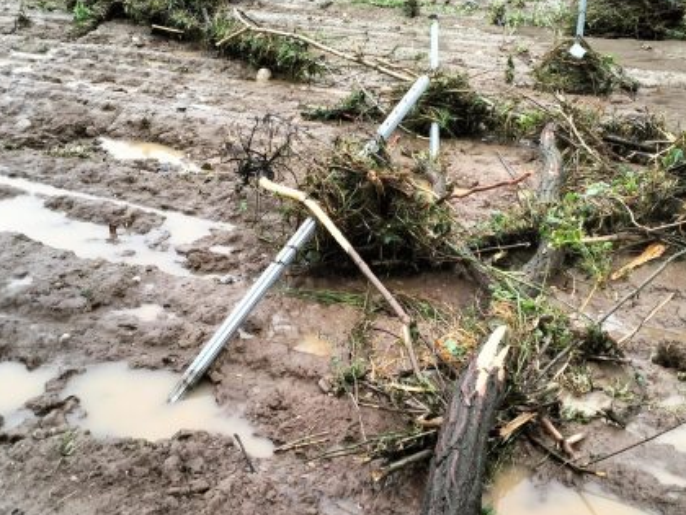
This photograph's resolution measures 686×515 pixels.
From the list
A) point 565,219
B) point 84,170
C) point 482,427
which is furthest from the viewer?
point 84,170

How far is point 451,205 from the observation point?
18.6 ft

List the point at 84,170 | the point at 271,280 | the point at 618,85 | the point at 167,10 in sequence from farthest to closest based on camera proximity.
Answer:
the point at 167,10
the point at 618,85
the point at 84,170
the point at 271,280

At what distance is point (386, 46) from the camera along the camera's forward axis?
30.4 feet

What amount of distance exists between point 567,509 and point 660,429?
703 mm

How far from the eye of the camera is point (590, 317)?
179 inches

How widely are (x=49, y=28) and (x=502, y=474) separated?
8.31 metres

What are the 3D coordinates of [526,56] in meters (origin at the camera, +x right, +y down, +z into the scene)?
(2.00, -2.19, 9.01)

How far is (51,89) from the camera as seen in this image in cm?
765

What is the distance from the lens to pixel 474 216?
5.67 m

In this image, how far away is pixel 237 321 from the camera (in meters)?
4.20

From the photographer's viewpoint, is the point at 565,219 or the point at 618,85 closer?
the point at 565,219

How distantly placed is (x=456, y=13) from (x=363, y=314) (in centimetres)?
734

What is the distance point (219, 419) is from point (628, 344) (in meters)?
2.17

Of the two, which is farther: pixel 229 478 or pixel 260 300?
pixel 260 300

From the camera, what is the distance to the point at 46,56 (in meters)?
8.79

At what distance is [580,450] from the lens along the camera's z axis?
3.72 metres

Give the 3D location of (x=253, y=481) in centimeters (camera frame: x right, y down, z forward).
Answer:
(-37, 93, 353)

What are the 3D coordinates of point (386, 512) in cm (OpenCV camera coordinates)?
(17, 102, 340)

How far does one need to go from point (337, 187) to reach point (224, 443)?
166 centimetres

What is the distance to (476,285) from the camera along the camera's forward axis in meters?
4.93

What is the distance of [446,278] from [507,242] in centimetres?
50

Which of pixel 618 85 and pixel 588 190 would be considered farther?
pixel 618 85
